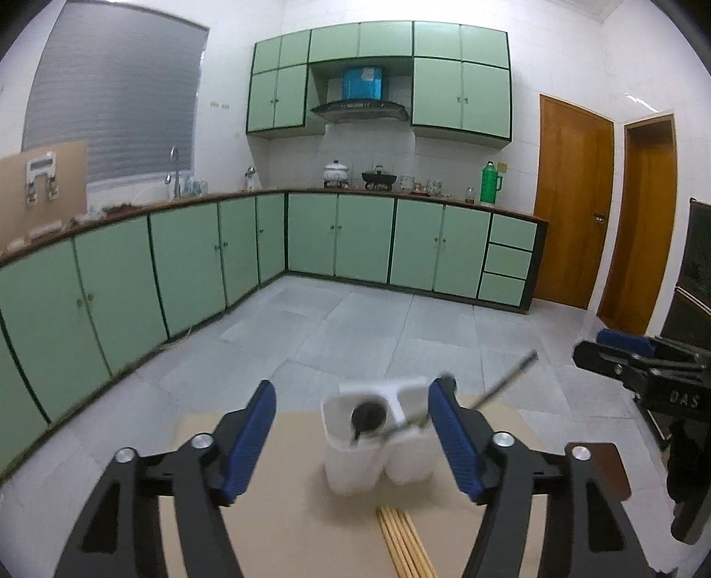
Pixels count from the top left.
Find the green thermos and give the pixel. Answer: (491,182)
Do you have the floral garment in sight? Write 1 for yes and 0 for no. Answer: 0
Point to the grey tile floor. Answer: (361,327)
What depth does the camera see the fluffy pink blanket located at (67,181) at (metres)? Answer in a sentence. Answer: I can't tell, because I don't see any fluffy pink blanket.
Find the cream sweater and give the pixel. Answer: This photo doesn't show any cream sweater.
How far off is point (334,216) from point (433,337) (metres)? Tell me briefly. Answer: That's roughly 1.25m.
I'm wondering how far point (497,273) is from the wooden door located at (572,202). (Unit: metres) Tell me briefly. Answer: I get 1.21m.
